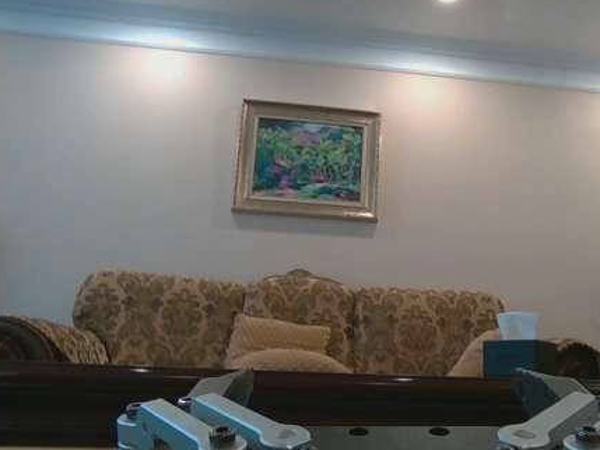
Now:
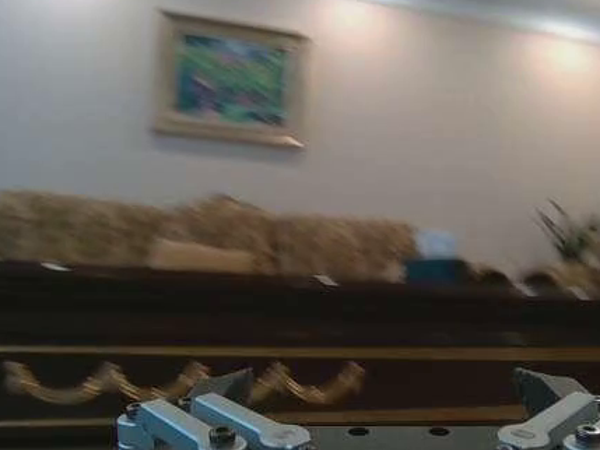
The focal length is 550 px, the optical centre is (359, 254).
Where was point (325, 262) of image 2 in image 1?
[401, 334]
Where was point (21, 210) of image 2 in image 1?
[114, 288]
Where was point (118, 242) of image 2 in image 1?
[201, 318]
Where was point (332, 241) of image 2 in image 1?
[408, 313]
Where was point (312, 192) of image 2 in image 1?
[387, 263]
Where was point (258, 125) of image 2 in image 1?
[333, 200]
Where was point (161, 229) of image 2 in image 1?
[241, 305]
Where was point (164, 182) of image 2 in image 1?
[245, 258]
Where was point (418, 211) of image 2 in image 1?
[496, 280]
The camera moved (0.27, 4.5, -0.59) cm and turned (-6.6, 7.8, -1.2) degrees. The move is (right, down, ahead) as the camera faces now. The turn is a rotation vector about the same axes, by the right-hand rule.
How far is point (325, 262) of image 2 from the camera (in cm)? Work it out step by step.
Same point in image 1: (401, 334)
Lens distortion: small
Without the rotation = (401, 334) rotated by (6.6, -7.8, 1.2) degrees = (325, 270)
Shift in y = 270 − 262 = 8 px, too small to triangulate
Depth ≈ 259.7 cm
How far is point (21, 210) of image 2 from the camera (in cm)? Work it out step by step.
Same point in image 1: (114, 288)
Lens distortion: small
Without the rotation = (114, 288) rotated by (6.6, -7.8, 1.2) degrees = (18, 218)
Shift in y = 218 − 210 = 8 px, too small to triangulate
Depth ≈ 231.7 cm
